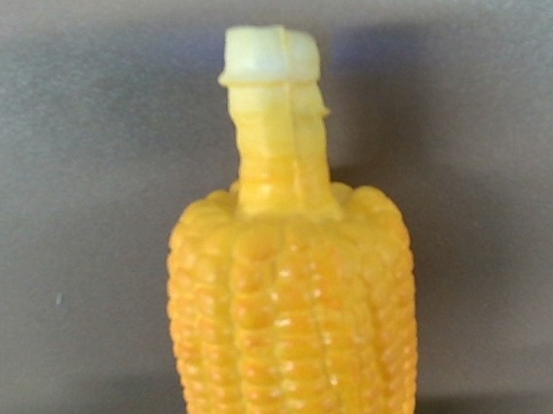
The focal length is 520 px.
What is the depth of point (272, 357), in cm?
9.2
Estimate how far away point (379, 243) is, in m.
0.098
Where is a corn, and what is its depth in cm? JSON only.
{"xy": [292, 322], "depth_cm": 9.0}
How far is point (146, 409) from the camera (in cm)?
16.1
